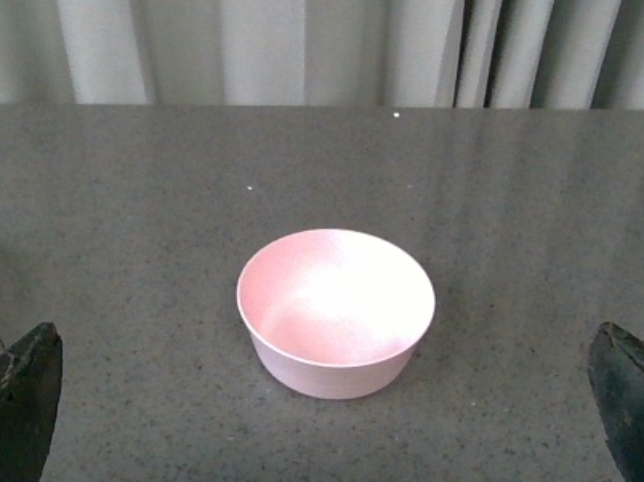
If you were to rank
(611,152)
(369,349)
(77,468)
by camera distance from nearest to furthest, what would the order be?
(77,468), (369,349), (611,152)

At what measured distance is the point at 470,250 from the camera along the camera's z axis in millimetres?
518

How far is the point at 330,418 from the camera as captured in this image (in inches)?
15.06

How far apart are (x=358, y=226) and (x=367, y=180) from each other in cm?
7.5

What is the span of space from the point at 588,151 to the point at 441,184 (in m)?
0.17

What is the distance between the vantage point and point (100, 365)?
1.308 feet

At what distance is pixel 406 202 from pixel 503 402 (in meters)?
0.22

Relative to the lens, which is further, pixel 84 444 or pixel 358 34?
pixel 358 34

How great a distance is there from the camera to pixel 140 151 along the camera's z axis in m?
0.62

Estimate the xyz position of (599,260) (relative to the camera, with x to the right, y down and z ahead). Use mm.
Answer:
(216, 14, 515)

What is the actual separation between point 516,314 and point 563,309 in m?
0.04

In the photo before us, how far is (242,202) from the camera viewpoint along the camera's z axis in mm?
557

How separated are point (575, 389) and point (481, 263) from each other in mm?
126

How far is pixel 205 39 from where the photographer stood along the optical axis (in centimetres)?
67.2

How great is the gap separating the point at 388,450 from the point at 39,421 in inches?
11.89

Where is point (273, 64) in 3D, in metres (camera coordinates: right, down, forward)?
(-0.052, -0.187, 0.663)

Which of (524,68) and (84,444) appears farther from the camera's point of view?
(524,68)

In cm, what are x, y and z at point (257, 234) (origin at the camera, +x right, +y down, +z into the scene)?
(-5.4, -0.6, 52.2)

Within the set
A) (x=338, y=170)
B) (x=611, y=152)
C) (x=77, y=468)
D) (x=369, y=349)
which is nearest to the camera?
(x=77, y=468)

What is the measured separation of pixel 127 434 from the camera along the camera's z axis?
0.36 metres

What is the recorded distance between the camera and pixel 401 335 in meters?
0.43

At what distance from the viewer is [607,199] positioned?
586mm

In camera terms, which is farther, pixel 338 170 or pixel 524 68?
pixel 524 68
